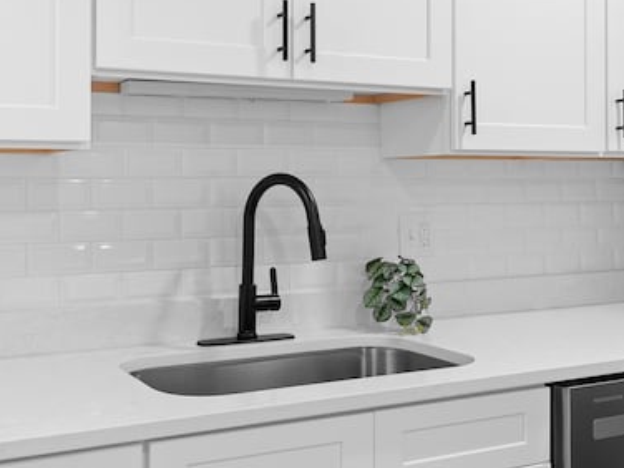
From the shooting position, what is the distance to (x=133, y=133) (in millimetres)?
2078

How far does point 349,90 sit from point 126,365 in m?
0.87

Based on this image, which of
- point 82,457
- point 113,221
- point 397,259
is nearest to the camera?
point 82,457

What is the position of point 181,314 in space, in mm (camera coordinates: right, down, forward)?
(-344, 213, 2150)

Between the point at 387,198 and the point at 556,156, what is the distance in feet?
1.63

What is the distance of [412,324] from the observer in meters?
2.23

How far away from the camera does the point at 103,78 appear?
1.77 metres

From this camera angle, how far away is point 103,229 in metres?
2.05

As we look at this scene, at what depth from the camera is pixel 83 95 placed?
168cm

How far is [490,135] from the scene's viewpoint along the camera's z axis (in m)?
2.25

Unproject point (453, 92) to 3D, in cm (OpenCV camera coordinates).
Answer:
(37, -38, 221)

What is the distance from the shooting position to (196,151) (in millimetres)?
2163

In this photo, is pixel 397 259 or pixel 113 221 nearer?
pixel 113 221

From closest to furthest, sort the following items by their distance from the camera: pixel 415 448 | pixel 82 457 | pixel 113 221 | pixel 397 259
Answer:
pixel 82 457, pixel 415 448, pixel 113 221, pixel 397 259

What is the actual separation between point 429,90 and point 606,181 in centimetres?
108

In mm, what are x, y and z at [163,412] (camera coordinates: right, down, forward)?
(-266, 320, 1461)

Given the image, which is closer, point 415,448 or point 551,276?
point 415,448

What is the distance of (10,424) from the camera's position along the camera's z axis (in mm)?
1380

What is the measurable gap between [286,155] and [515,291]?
0.93m

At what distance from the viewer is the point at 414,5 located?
6.93ft

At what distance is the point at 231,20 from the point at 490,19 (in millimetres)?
773

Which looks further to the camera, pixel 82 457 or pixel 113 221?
pixel 113 221

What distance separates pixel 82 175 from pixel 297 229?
0.63 meters
